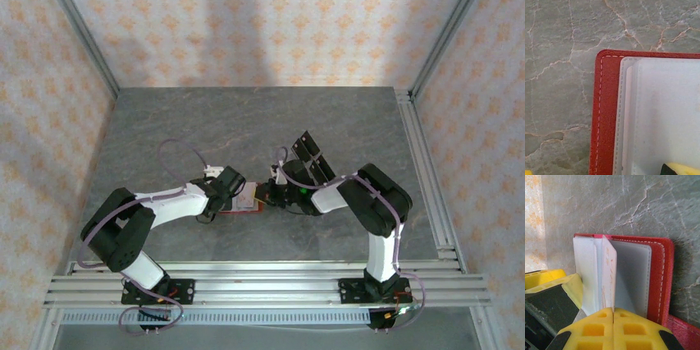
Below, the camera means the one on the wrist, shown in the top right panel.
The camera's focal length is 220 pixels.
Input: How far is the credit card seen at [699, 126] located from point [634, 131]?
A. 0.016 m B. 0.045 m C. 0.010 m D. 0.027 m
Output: D
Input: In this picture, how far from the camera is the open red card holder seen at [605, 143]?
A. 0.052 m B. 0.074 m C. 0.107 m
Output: C
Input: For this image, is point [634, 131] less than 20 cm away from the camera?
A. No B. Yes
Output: B
